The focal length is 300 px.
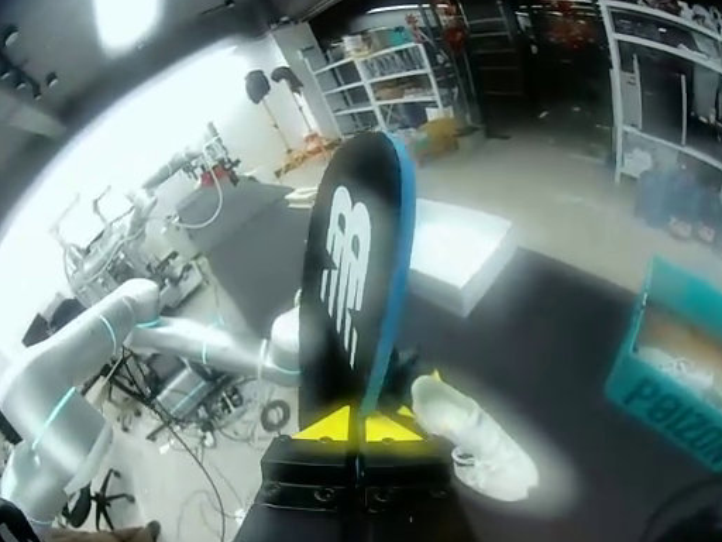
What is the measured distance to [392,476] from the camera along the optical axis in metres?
0.068

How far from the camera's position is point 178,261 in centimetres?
367.9

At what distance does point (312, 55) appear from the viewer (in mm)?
4181

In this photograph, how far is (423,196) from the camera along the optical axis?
2.770 meters

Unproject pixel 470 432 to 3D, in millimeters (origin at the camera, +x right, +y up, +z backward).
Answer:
(171, -247, -391)

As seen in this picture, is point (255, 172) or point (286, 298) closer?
point (286, 298)

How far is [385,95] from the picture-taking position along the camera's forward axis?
361.4 cm

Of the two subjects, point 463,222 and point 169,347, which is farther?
point 463,222

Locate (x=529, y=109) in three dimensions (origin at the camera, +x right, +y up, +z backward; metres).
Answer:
(2.748, 2.754, -3.834)

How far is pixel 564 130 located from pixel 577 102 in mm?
1080

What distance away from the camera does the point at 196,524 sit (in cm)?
105.7

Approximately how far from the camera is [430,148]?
3182mm

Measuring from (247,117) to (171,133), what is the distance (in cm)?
121.1

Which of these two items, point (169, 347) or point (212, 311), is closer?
point (169, 347)

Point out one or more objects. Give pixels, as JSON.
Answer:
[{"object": "insole", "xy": [356, 275]}]

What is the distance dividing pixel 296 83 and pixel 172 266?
3.406 m

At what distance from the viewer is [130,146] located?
2882 mm

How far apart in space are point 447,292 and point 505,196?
209.9 centimetres
